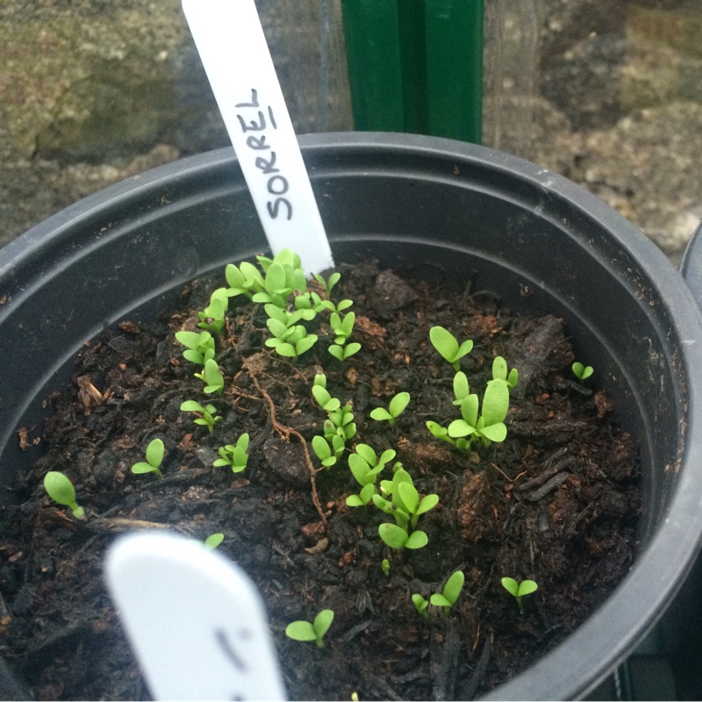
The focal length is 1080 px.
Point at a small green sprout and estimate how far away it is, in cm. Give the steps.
Pixel: (486, 417)
Endpoints: (458, 438), (508, 386)
Size in the image = √((508 − 458)² + (438 − 386)²) = 72 px
Physical size ≈ 1.8 cm
Distance from the camera = focal length × physical size ÷ size in the image = 1080 × 1.8 ÷ 72 = 27.0 cm
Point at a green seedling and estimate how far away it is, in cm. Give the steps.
Pixel: (404, 499)
Endpoints: (381, 484), (424, 513)
Size in the image = √((424 − 381)² + (513 − 484)²) = 52 px
Physical size ≈ 1.2 cm
Distance from the camera = focal length × physical size ÷ size in the image = 1080 × 1.2 ÷ 52 = 24.9 cm
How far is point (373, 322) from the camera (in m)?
0.317
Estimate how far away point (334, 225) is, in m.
0.332
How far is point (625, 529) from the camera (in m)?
0.270
